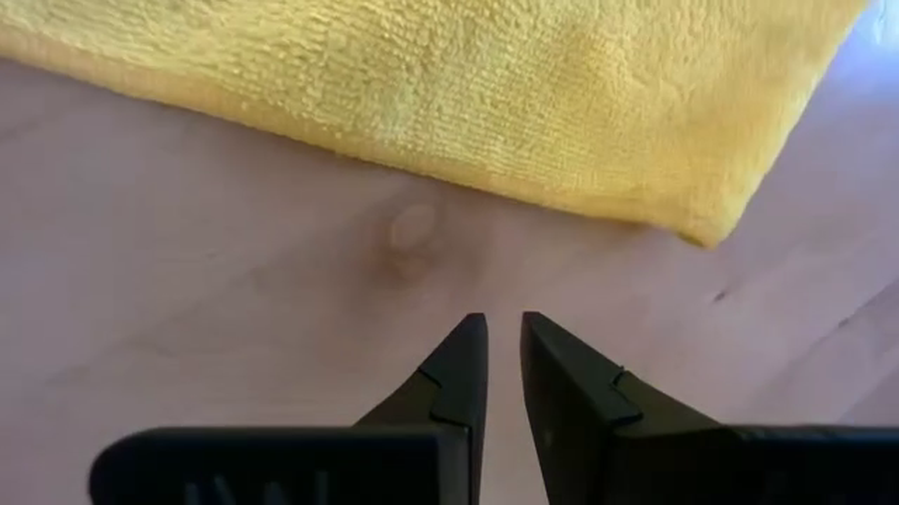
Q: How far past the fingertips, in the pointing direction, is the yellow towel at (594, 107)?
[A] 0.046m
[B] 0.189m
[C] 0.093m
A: A
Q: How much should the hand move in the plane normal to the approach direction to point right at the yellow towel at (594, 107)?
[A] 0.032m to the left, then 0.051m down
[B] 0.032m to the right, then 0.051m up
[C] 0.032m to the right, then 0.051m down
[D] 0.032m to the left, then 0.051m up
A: B
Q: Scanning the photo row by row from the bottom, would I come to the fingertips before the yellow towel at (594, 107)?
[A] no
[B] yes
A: B
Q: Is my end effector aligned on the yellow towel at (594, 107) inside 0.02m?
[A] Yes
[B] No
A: B
